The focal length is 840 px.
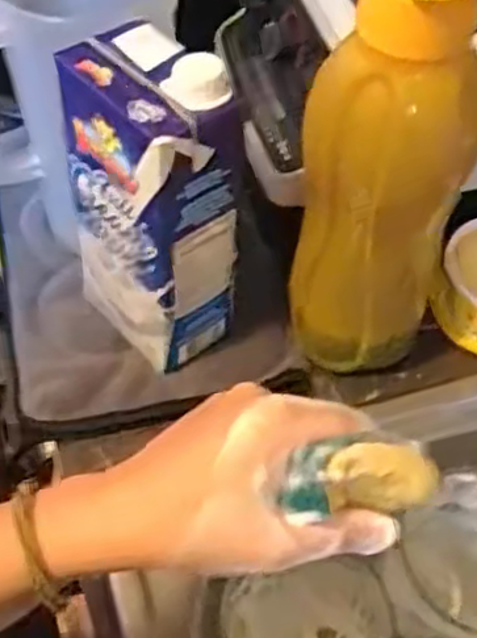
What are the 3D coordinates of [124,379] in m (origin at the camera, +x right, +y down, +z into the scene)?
(-0.073, 0.038, 0.536)

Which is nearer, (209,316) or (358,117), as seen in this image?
(358,117)

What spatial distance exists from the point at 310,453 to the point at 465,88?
0.589 feet

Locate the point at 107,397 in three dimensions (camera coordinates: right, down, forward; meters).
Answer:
(-0.082, 0.049, 0.525)

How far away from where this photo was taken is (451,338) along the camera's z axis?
57.9 cm

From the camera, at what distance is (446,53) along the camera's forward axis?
36.7 cm

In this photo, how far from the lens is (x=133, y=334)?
530 millimetres

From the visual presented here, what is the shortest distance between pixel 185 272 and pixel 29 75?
0.15 meters

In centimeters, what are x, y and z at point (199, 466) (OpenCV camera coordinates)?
(-1.6, 5.9, 34.4)

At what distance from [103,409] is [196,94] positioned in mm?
214

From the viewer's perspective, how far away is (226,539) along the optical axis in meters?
0.34

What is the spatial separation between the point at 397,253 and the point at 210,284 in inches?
4.36

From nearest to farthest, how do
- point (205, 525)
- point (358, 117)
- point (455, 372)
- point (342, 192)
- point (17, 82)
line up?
point (205, 525) → point (358, 117) → point (342, 192) → point (17, 82) → point (455, 372)

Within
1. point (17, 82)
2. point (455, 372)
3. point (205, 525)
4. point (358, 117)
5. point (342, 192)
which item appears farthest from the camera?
point (455, 372)

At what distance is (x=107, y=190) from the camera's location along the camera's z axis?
0.45 metres

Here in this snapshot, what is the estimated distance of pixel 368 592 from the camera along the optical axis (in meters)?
0.53

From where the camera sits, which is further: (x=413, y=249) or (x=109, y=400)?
(x=109, y=400)

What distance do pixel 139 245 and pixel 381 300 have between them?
0.14m

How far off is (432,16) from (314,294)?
0.621 feet

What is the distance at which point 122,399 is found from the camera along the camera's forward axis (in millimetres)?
531

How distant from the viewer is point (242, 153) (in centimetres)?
48.4

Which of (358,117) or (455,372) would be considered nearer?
(358,117)

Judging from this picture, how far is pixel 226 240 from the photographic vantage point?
478 millimetres
